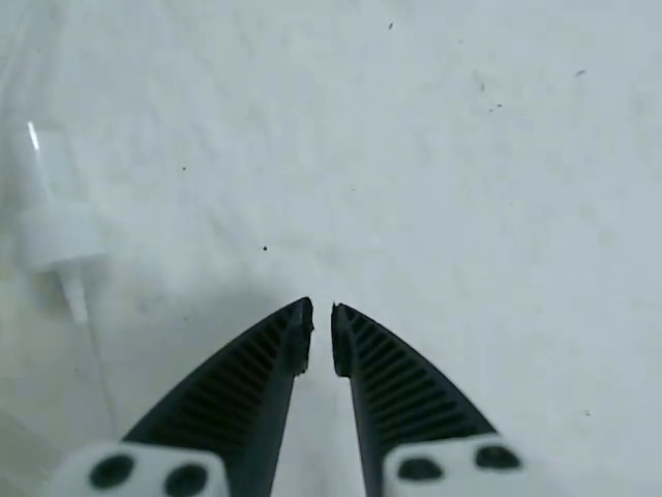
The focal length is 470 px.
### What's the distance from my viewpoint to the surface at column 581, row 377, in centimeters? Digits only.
16.6

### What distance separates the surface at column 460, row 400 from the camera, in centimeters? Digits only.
9.5

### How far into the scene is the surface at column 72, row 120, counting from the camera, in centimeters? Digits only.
15.9

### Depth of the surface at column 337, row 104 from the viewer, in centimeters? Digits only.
16.2

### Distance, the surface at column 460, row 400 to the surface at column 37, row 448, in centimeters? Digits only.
14.2

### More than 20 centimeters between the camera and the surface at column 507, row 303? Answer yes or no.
No

